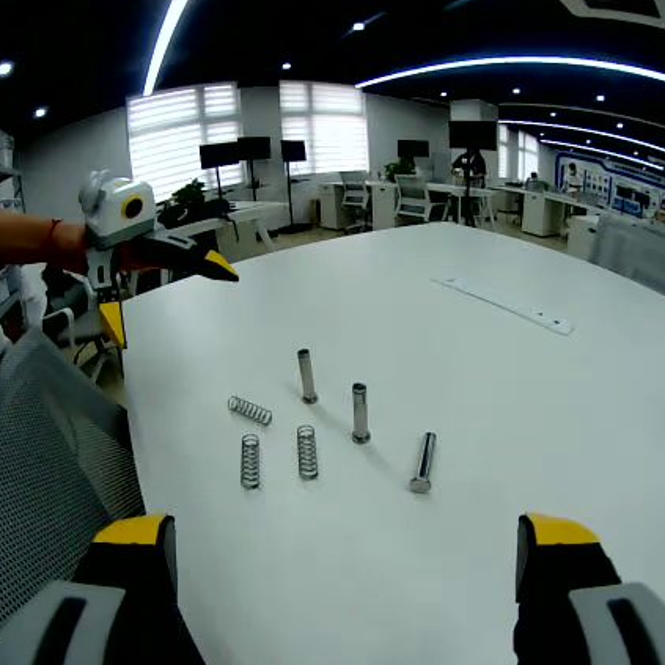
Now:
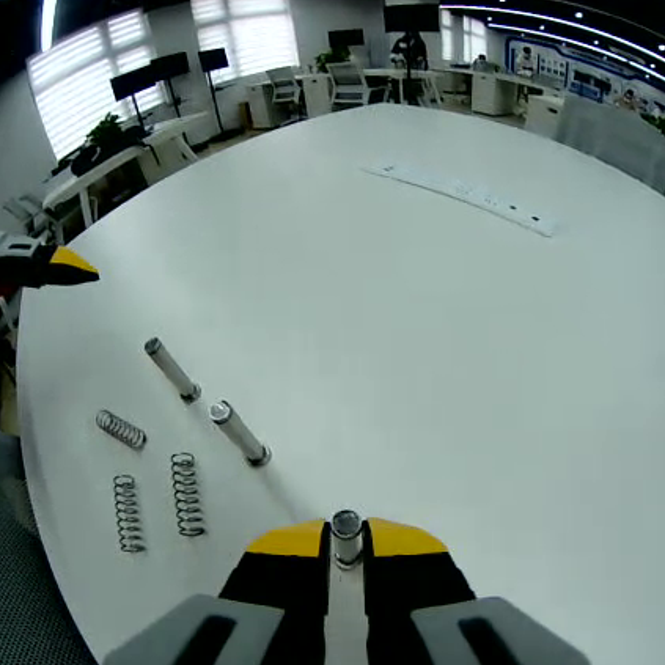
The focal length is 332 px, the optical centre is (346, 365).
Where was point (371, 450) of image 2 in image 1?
[438, 441]
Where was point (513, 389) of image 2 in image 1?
[529, 419]
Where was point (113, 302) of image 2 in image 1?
[233, 334]
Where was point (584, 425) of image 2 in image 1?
[578, 443]
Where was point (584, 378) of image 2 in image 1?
[579, 418]
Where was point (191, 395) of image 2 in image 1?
[310, 399]
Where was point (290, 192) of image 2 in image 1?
[376, 287]
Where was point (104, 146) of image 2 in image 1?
[190, 210]
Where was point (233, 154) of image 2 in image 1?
[323, 249]
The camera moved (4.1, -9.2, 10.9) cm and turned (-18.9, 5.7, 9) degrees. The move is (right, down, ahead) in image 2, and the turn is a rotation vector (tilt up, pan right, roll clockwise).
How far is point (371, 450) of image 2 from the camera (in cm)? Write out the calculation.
In image 1: (438, 441)
Lens distortion: small
Corrected for the turn = (438, 441) rotated by (18.9, -5.7, -9) degrees = (404, 318)
Parallax in y = 318 - 450 = -132 px
Pixels from centre = 318 - 365 = -47 px
Depth = (focal length * move down - pixels from centre * move ahead) / parallax = (332 * (-9.2) - (-47) * 10.9) / (-132) = (-3054.4 - (-512.3)) / (-132) = -2542.1 / (-132) = 19.3 cm
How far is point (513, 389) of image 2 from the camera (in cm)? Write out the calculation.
In image 1: (529, 419)
Lens distortion: too large to triangulate
Depth by eye: about 20.9 cm
